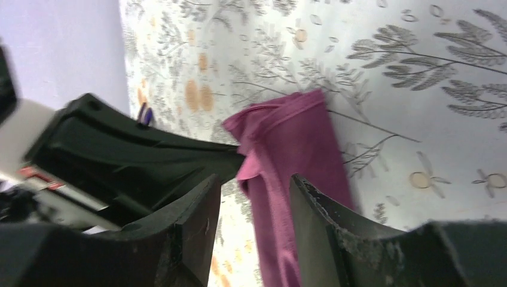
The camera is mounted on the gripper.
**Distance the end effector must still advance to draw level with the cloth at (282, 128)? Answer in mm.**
29

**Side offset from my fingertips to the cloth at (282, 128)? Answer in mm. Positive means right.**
17

